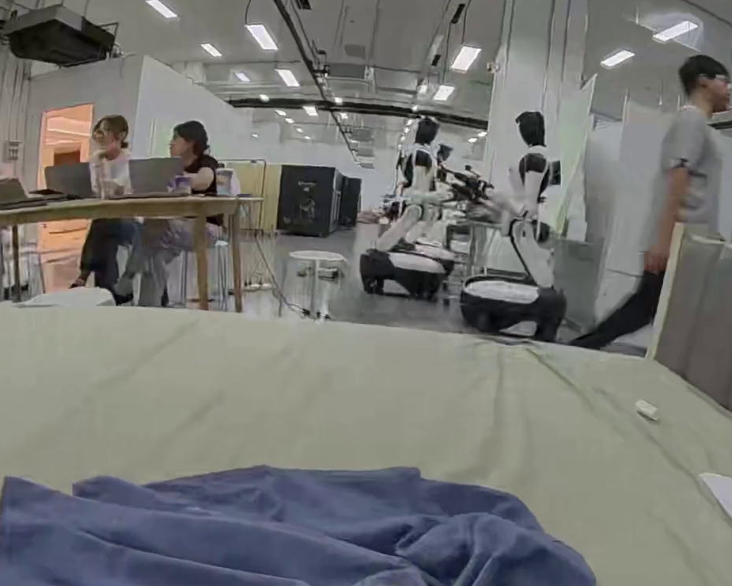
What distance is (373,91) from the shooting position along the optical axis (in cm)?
858.0

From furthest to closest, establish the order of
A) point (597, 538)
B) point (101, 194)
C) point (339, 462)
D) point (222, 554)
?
point (101, 194) > point (339, 462) > point (597, 538) > point (222, 554)

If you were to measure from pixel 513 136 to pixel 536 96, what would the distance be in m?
0.652

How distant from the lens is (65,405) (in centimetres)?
53.4

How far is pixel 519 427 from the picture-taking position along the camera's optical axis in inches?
23.23

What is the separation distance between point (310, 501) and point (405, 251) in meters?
3.709

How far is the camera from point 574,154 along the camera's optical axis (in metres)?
3.307

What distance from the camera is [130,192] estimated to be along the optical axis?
2116 mm

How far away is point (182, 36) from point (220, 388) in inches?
362.02

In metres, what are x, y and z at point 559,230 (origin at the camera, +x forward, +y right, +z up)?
(3.263, 1.456, 0.532)

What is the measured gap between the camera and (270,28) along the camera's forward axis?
22.742ft

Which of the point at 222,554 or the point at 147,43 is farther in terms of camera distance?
the point at 147,43

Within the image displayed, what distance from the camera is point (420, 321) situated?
10.323ft

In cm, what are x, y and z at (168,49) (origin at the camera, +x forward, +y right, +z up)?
(775.9, -387.2, 496.7)

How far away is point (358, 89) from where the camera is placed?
28.219 feet

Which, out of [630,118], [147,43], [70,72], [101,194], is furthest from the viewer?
[147,43]

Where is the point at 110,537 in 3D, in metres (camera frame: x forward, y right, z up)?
(0.305, -0.224, -0.192)

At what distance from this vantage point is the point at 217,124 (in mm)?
8319

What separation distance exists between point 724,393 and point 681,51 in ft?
27.606

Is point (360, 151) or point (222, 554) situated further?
point (360, 151)

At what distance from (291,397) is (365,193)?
26.144ft

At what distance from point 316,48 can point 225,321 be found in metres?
8.751

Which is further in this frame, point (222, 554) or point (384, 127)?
point (384, 127)
